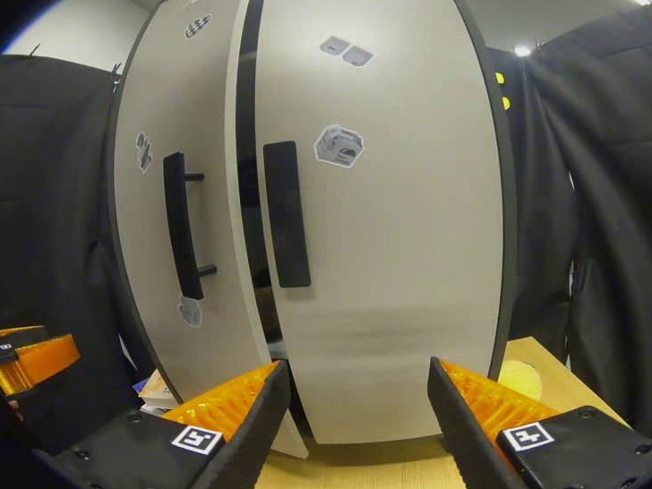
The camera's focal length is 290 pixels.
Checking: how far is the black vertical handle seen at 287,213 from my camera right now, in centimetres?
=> 25.7 centimetres
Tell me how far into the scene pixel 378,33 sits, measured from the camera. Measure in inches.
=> 8.7 inches
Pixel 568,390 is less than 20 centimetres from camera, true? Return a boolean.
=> false
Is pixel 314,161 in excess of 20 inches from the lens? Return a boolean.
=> false
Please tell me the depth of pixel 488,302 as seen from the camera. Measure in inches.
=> 10.4 inches
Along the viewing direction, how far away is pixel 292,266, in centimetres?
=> 26.5 centimetres
